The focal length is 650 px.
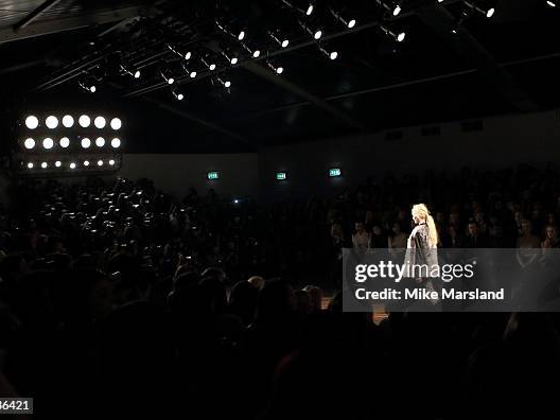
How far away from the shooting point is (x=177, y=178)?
73.4ft

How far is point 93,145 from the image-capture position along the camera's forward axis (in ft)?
56.4

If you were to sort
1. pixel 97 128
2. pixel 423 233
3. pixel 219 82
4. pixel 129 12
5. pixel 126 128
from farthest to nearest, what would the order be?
pixel 126 128 → pixel 97 128 → pixel 219 82 → pixel 129 12 → pixel 423 233

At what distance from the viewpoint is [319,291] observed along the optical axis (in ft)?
18.1

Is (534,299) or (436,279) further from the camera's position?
(436,279)

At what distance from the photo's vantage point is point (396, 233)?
39.6ft

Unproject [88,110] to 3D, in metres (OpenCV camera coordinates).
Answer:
(-5.14, -2.66, 17.38)

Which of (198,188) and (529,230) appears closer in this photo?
(529,230)

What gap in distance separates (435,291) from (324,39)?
530cm

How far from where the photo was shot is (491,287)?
35.3ft

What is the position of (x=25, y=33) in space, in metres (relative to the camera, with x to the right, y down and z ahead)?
(-4.00, -2.78, 10.20)

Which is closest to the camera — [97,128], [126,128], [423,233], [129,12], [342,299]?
[342,299]

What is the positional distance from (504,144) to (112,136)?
402 inches

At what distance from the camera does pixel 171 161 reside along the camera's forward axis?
2229cm

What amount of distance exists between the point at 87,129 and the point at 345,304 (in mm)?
14354

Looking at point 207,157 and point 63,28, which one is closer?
point 63,28

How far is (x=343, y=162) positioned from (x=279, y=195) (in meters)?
3.38

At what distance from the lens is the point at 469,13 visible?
393 inches

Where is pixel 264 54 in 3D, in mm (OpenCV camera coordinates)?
(-304, -3065, 12737)

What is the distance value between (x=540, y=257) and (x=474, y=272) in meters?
1.09

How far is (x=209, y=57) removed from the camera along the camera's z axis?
13143mm

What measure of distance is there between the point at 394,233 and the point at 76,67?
8205 millimetres

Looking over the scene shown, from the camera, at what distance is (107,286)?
3768 mm
